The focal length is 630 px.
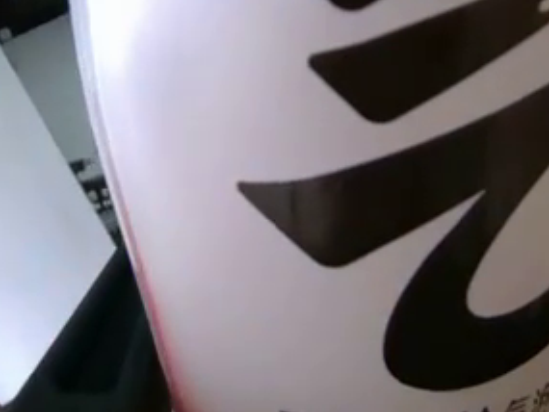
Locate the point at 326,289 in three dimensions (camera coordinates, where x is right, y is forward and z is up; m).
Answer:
(0.005, 0.063, -0.009)

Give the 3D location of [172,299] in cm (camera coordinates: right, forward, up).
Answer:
(-1.1, 7.1, -1.1)

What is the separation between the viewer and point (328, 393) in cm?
6.9

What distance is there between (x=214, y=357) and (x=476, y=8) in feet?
0.151

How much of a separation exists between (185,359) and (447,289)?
33 millimetres

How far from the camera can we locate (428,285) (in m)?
0.062

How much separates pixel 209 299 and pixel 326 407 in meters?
0.018

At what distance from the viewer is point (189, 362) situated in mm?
75

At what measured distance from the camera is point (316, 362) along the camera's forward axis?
0.222 feet

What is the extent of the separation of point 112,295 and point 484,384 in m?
0.057

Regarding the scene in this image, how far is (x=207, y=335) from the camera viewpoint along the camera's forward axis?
7.1 cm

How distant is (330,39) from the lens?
0.170ft

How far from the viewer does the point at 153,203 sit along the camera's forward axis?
6.4cm

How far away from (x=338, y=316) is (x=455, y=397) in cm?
1.8

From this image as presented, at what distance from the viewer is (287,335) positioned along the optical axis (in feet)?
0.219

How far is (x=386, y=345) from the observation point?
0.215 feet

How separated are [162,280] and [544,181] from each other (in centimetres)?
4.1

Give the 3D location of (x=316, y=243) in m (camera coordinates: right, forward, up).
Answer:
(0.004, 0.061, -0.004)
